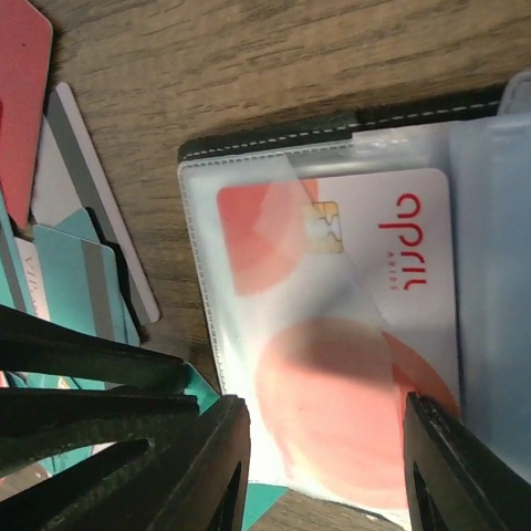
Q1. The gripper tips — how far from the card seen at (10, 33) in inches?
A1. Approximately 6.6 inches.

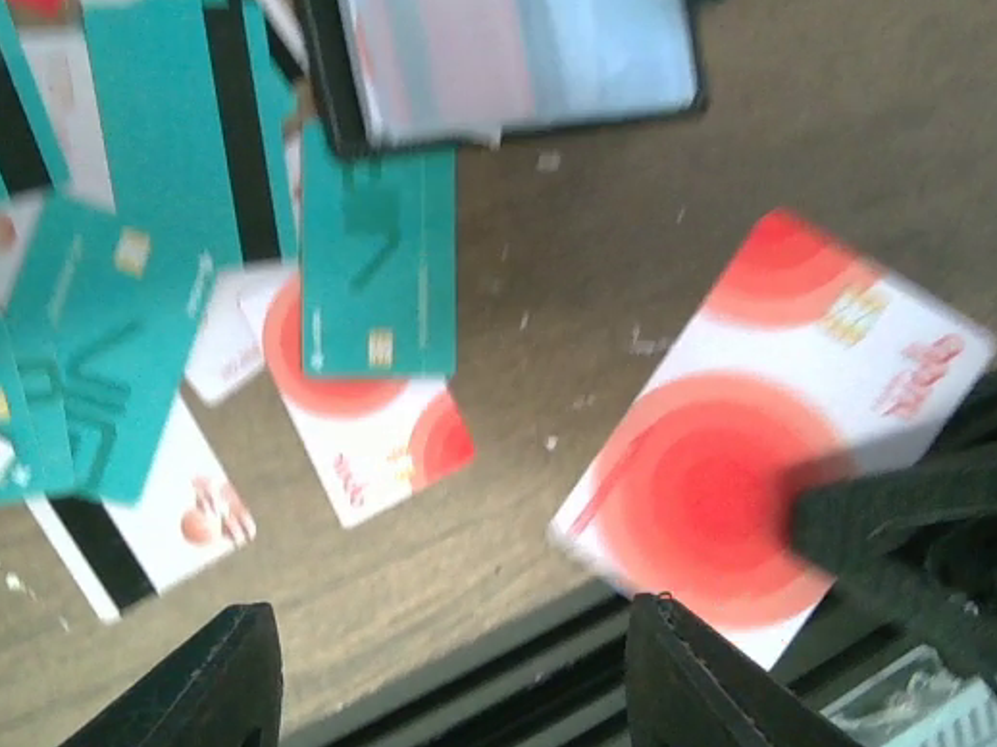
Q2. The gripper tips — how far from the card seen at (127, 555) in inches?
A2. Approximately 6.9 inches.

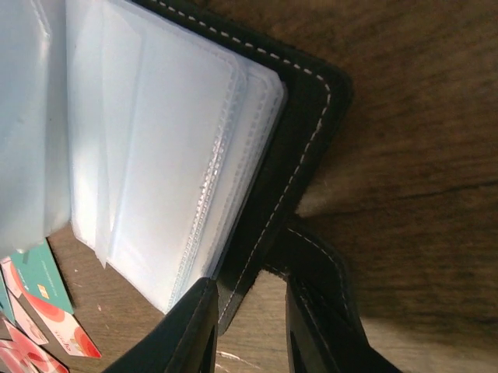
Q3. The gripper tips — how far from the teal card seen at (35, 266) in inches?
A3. Approximately 6.5 inches.

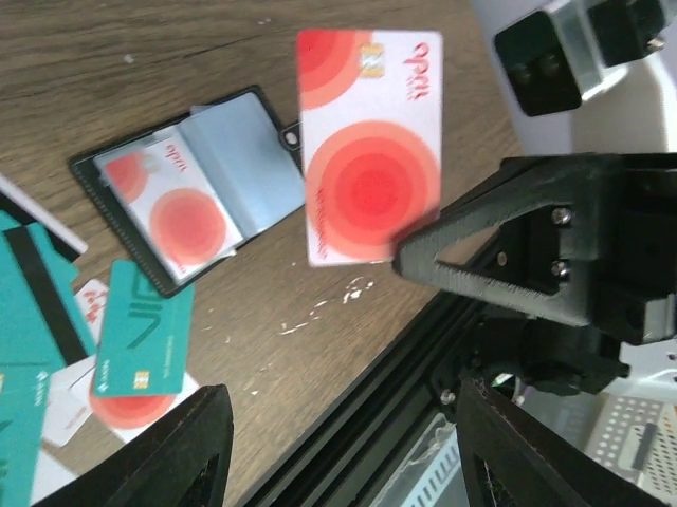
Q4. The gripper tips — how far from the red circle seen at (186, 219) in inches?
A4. Approximately 9.0 inches.

